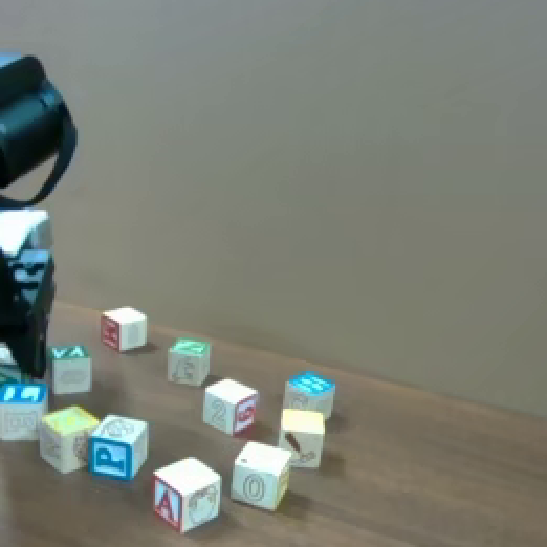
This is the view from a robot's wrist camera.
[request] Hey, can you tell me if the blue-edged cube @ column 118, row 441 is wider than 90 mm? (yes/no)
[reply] No.
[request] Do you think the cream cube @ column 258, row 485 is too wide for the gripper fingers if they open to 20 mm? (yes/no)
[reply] Yes.
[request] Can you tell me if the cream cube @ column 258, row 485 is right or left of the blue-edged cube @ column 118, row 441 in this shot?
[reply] Right.
